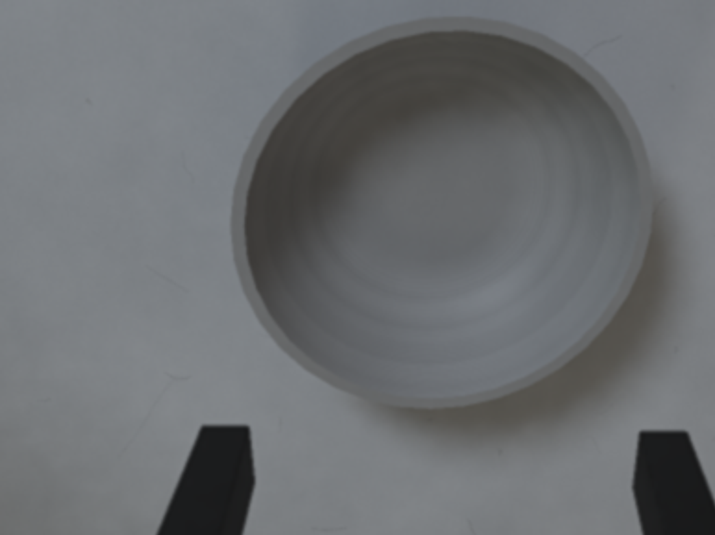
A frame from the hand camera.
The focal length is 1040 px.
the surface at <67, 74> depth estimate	24.4 centimetres
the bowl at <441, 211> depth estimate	26.1 centimetres
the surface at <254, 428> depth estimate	29.0 centimetres
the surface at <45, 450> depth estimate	28.8 centimetres
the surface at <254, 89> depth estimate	24.8 centimetres
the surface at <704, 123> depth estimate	25.9 centimetres
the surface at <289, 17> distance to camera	24.1 centimetres
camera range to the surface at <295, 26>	24.2 centimetres
